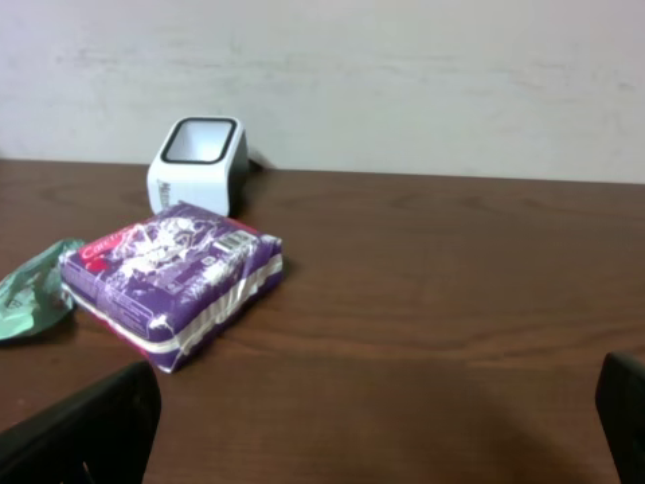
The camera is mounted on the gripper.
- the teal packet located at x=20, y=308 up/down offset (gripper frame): 97 millimetres down
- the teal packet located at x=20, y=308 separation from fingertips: 320 millimetres
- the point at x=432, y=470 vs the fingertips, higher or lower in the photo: lower
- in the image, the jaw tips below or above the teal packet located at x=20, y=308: below
